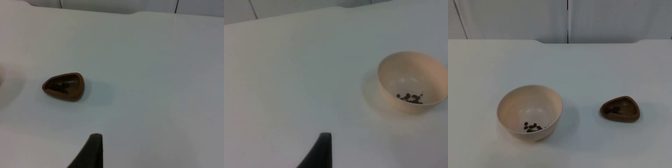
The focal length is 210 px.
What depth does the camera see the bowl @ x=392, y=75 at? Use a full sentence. From the viewpoint of this photo, the bowl @ x=392, y=75 is 50.2 cm away.
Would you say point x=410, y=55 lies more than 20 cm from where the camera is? Yes.
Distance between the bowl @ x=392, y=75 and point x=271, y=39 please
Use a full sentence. The estimated distance from point x=271, y=39 to the bowl @ x=392, y=75 is 36.9 cm.
